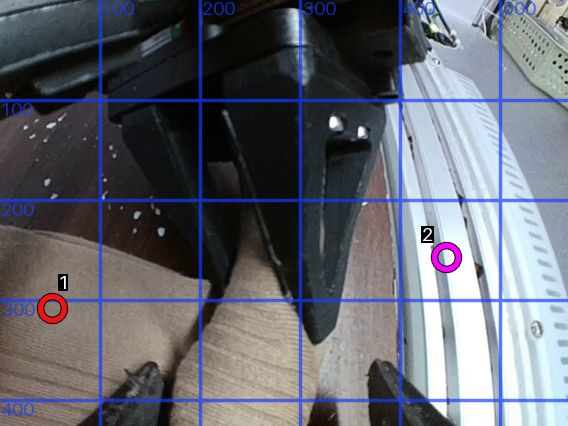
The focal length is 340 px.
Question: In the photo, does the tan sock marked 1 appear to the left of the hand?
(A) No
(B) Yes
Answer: B

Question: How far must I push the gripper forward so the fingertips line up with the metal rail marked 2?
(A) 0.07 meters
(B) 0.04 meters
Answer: A

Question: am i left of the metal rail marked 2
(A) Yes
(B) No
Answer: A

